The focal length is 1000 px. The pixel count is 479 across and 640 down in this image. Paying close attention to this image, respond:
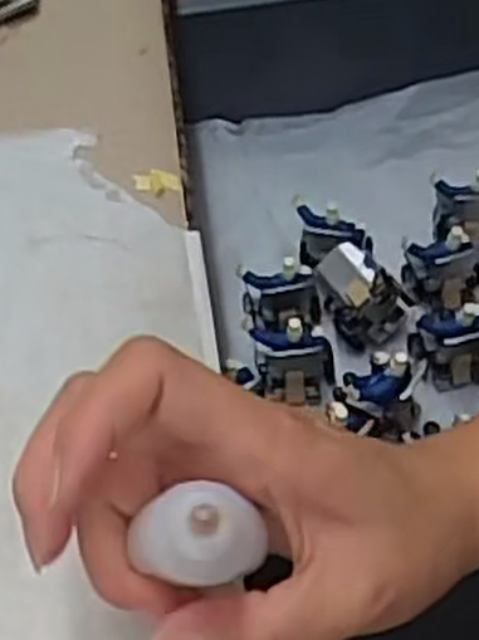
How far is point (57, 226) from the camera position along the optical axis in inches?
15.47

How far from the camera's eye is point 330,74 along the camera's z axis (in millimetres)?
748

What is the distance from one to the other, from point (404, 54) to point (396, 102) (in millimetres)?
34

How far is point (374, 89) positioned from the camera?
759 mm

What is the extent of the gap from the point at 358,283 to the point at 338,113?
0.587 ft

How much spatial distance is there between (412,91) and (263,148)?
0.119 metres

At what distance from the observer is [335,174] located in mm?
737

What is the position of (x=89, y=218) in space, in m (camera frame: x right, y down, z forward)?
(-0.059, -0.039, 0.397)

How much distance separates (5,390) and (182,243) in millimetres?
88

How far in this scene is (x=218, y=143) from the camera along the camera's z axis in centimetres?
74.7

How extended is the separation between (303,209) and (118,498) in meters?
0.442

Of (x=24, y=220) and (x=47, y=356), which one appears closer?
(x=47, y=356)

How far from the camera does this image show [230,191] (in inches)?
27.87

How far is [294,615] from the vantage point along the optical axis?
22.7 centimetres

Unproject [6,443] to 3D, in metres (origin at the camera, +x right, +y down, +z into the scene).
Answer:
(-0.077, 0.041, 0.329)

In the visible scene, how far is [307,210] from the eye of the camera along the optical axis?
26.54 inches

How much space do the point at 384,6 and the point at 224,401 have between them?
0.563 meters

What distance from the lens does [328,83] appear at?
75.0cm

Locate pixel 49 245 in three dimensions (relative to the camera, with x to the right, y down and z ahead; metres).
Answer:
(-0.073, -0.028, 0.386)
